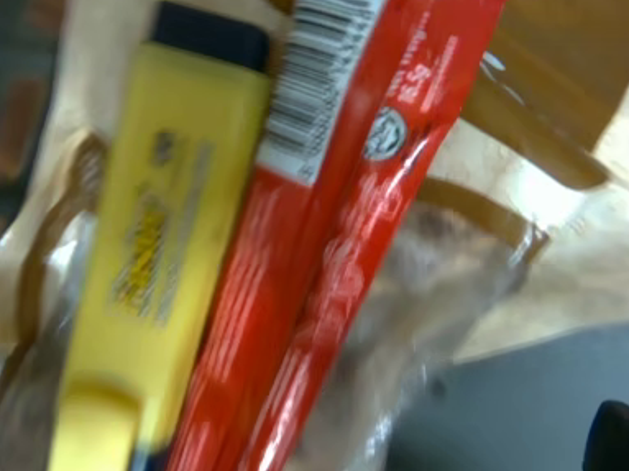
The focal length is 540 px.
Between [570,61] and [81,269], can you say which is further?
[81,269]

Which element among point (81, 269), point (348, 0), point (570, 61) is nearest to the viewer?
point (348, 0)

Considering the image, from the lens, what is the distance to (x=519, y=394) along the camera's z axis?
0.138 metres

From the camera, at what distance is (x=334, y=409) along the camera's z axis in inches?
4.33

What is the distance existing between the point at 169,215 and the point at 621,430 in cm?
8.3

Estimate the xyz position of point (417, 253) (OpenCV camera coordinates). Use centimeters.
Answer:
(1.9, 0.3, 10.0)

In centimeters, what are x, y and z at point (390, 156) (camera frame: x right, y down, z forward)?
(1.1, -1.2, 8.4)

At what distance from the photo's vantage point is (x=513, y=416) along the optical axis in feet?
0.458

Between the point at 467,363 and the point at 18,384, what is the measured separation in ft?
0.375

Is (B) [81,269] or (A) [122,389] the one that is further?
(B) [81,269]

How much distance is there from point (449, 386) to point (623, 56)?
8.4cm

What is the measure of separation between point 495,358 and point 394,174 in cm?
7.3

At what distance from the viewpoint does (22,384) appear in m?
0.130

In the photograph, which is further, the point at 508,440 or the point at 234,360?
the point at 508,440

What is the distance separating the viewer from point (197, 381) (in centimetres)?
10.5

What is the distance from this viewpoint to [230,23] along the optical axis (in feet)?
0.302

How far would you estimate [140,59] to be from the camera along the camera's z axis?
0.307 ft

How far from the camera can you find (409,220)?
0.318ft

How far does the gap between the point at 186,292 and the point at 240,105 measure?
3.6cm

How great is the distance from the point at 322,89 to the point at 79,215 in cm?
7.4

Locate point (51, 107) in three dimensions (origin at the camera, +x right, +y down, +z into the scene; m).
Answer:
(-0.063, -0.031, 0.123)

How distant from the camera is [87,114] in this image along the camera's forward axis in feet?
0.382

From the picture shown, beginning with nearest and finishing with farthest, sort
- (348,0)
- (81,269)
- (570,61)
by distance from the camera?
(348,0), (570,61), (81,269)
